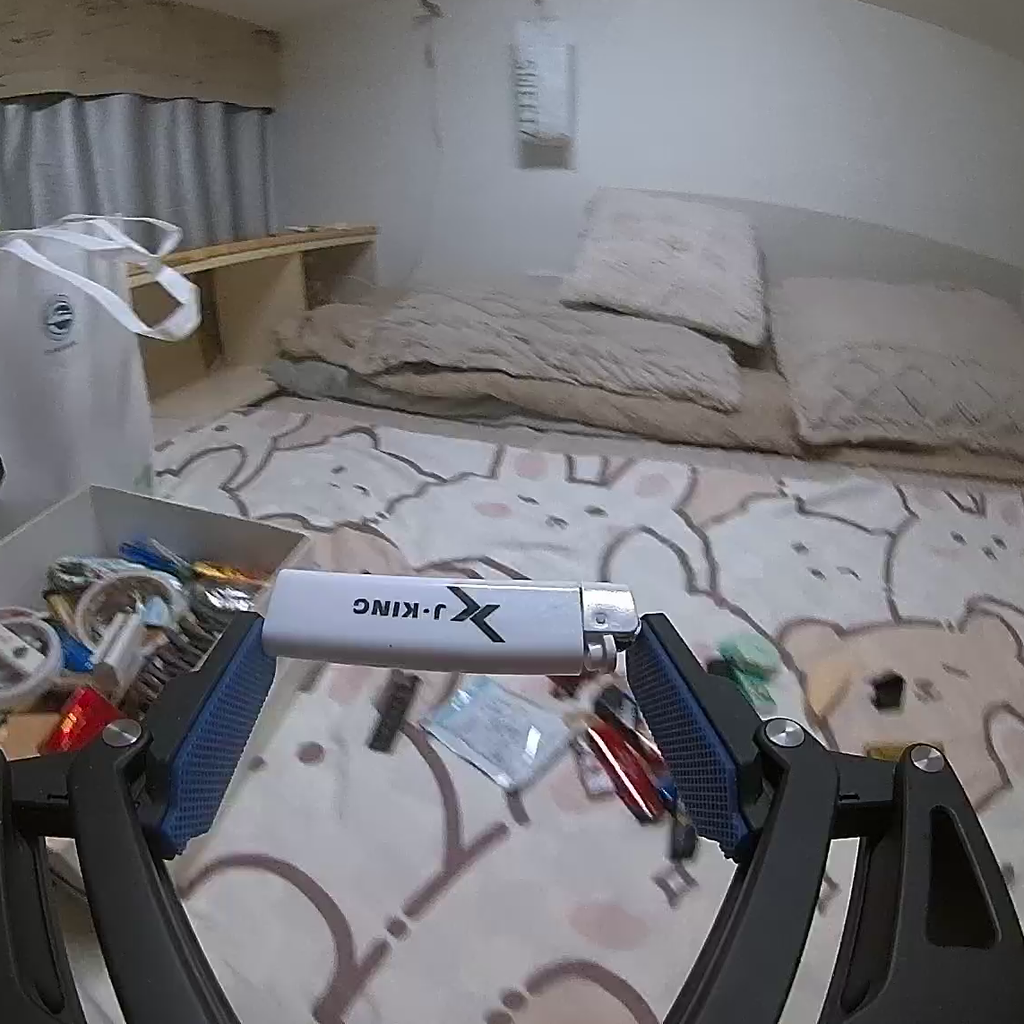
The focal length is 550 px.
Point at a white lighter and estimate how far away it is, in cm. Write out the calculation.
Pixel: (439, 621)
Opposite edges: (448, 672), (452, 579)
Apparent size = √((452 − 448)² + (672 − 579)²) = 93 px
Real size ≈ 1.9 cm
Depth = focal length × real size ÷ apparent size = 550 × 1.9 ÷ 93 = 11.2 cm
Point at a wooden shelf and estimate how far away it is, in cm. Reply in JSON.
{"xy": [268, 252], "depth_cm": 96.2}
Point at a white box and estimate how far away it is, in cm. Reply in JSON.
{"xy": [107, 505], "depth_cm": 47.2}
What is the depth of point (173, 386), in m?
1.095
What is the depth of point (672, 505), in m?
0.646
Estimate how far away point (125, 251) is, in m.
0.397
